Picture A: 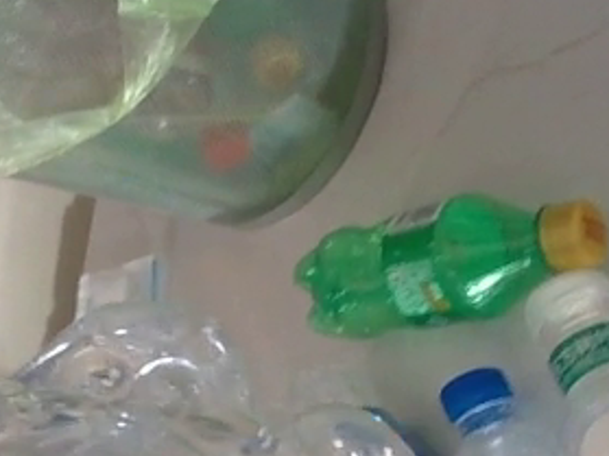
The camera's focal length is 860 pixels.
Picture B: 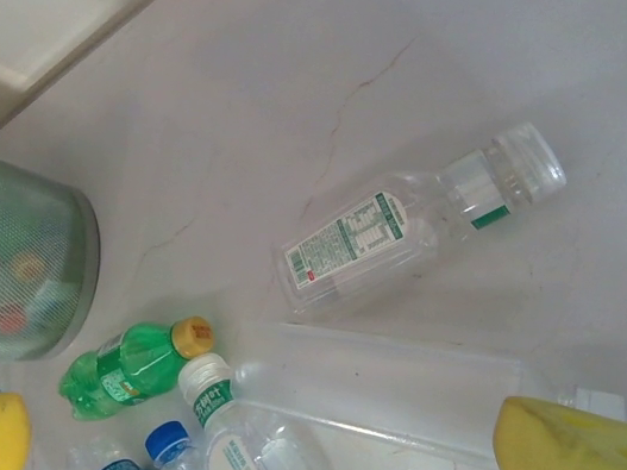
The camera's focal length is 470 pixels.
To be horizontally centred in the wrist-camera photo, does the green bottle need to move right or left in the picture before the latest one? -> left
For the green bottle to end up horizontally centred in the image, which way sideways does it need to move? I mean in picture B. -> right
